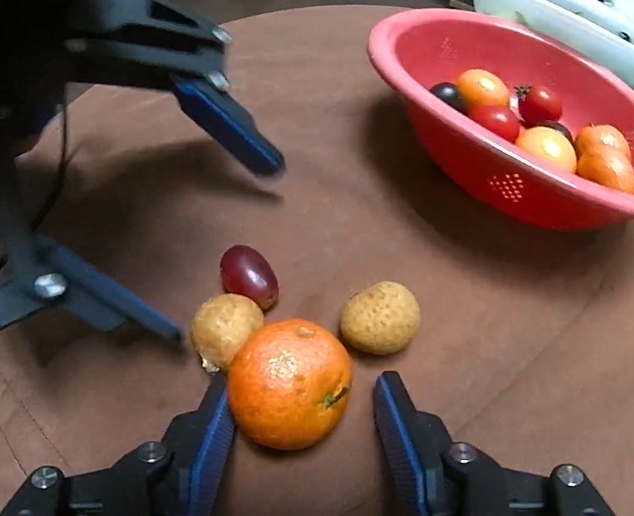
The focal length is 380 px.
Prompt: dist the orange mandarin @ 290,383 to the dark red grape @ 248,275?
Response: Roughly 47 millimeters

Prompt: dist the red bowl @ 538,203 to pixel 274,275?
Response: Roughly 113 millimeters

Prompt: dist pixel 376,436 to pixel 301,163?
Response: Roughly 135 millimeters

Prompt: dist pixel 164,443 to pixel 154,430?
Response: Roughly 43 millimeters

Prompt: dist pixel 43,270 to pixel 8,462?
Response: Roughly 96 millimeters

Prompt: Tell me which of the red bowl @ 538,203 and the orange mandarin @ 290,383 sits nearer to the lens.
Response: The orange mandarin

